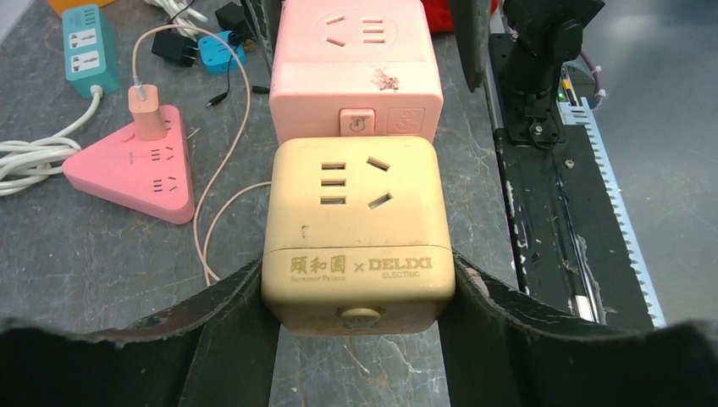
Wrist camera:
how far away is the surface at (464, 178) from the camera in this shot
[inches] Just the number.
16.7
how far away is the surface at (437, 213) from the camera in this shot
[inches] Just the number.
4.4
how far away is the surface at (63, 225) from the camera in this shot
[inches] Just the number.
15.5
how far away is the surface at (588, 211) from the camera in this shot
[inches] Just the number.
15.7
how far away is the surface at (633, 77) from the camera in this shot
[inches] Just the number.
19.7
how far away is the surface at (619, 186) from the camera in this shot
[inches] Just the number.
16.4
